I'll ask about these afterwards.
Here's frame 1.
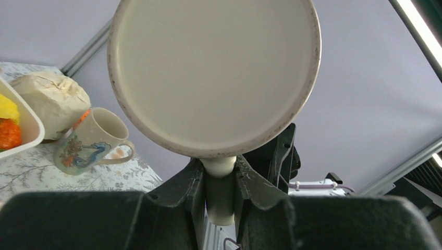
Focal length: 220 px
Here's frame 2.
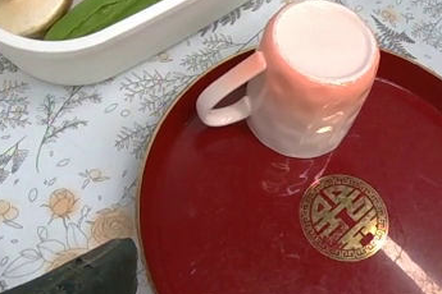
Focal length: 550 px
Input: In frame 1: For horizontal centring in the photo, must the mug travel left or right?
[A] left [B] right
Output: [B]
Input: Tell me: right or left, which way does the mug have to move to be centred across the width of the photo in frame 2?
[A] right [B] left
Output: [B]
